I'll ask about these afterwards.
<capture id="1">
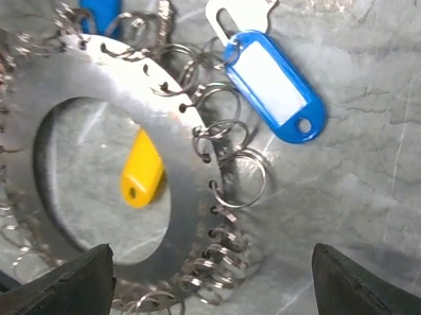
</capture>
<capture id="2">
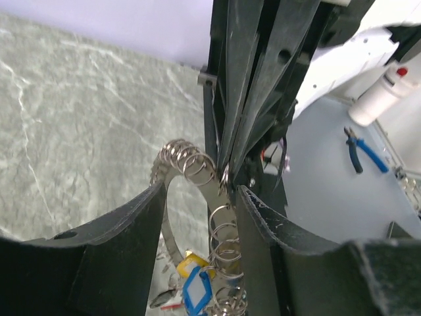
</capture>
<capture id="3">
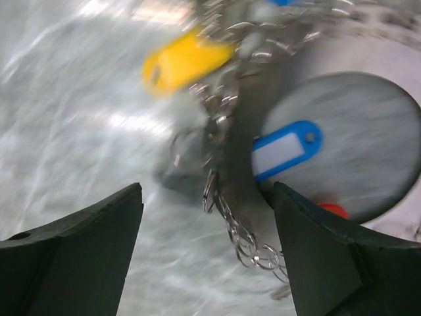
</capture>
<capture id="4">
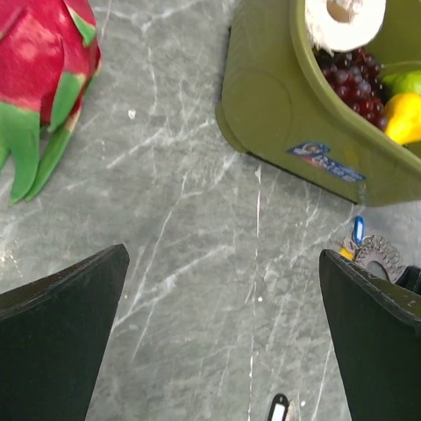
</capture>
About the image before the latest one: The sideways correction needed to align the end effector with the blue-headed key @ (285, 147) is 4 centimeters to the right.
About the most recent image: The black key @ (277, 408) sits 33 centimeters from the gripper's fingertips.
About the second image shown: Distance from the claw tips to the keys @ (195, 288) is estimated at 7 centimeters.
